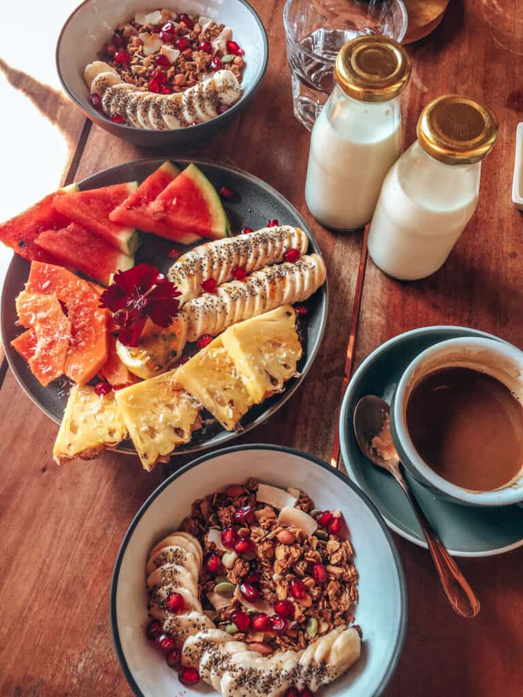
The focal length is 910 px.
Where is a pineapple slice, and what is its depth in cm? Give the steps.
Pixel: (157, 416)
Endpoints: (151, 469), (160, 375)
Size in pixels = sqrt((160 - 151)^2 + (469 - 375)^2) = 94 px
True size: about 5.7 cm
Depth = focal length * true size / size in pixels = 910 * 5.7 / 94 = 55.2 cm
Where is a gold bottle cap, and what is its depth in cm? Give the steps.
Pixel: (457, 129)
Endpoints: (417, 125), (497, 133)
Size in pixels = sqrt((497 - 417)^2 + (133 - 125)^2) = 80 px
True size: about 4.3 cm
Depth = focal length * true size / size in pixels = 910 * 4.3 / 80 = 48.9 cm
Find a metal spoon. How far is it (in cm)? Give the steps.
Pixel: (391, 461)
Endpoints: (359, 401), (470, 616)
Size in pixels = sqrt((470 - 359)^2 + (616 - 401)^2) = 242 px
True size: about 14.1 cm
Depth = focal length * true size / size in pixels = 910 * 14.1 / 242 = 53.0 cm
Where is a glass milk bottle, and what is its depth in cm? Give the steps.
Pixel: (357, 133)
Endpoints: (333, 229), (382, 37)
Size in pixels = sqrt((382 - 333)^2 + (229 - 37)^2) = 198 px
True size: about 11.8 cm
Depth = focal length * true size / size in pixels = 910 * 11.8 / 198 = 54.2 cm
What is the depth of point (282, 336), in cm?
57.2
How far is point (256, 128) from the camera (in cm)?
66.7
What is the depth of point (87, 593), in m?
0.54
